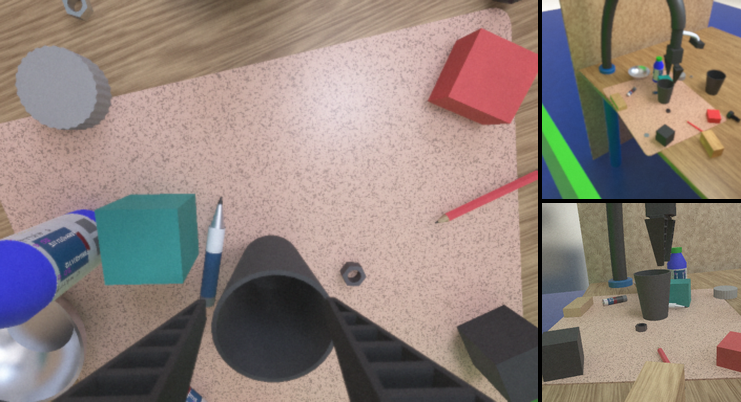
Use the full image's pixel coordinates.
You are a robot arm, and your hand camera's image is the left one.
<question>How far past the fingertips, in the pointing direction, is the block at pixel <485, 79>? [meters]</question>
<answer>0.083 m</answer>
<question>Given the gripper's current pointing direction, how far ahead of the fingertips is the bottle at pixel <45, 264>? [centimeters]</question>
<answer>2.9 cm</answer>
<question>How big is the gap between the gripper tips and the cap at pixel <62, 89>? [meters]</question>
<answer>0.212 m</answer>
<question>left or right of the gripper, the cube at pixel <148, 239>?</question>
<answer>left</answer>
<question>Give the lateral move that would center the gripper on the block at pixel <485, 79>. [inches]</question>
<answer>right 6.3 in</answer>
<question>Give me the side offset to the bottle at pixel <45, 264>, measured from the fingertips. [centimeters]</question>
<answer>left 13.5 cm</answer>
